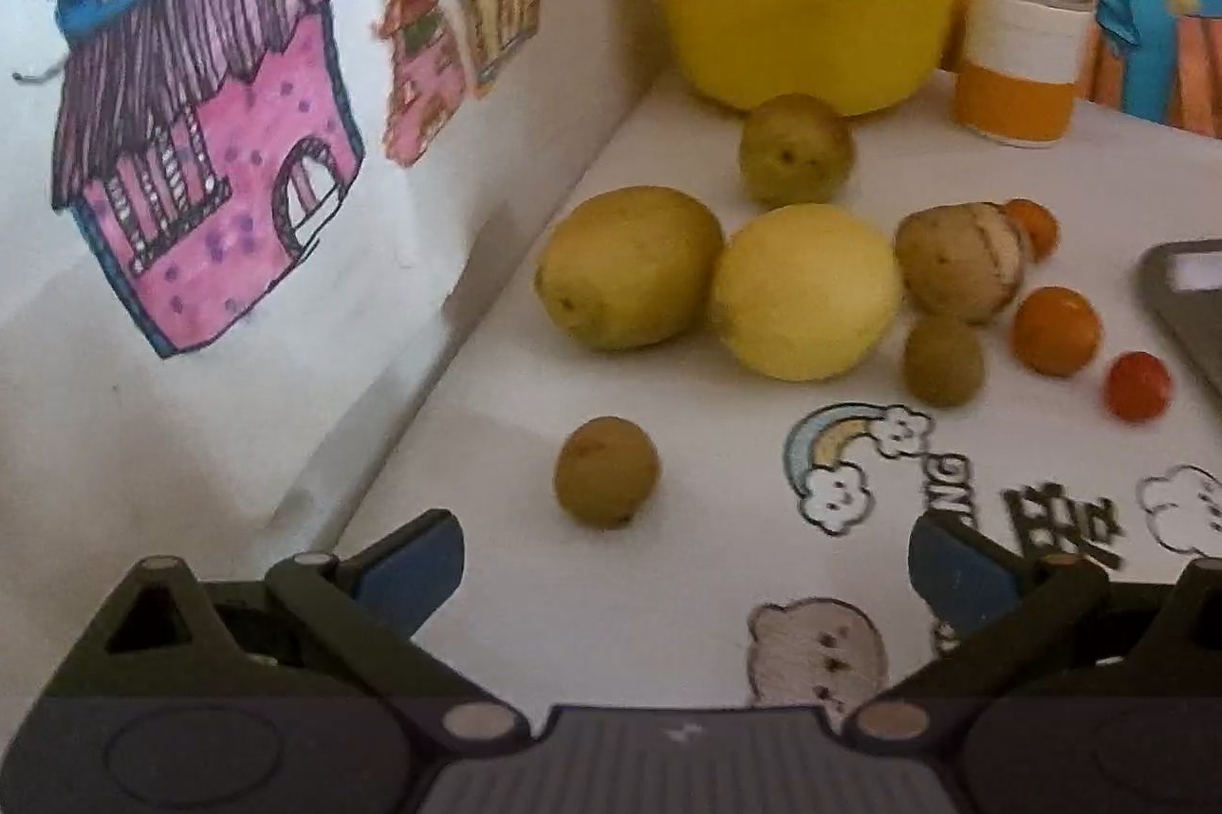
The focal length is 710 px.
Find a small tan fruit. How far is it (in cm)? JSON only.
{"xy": [609, 460], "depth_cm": 17.5}
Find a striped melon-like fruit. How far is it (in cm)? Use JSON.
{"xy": [962, 259], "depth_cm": 22.5}
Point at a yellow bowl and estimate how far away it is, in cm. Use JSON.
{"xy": [751, 41], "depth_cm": 34.5}
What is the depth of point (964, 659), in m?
0.068
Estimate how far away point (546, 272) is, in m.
0.215
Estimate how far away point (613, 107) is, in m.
0.389
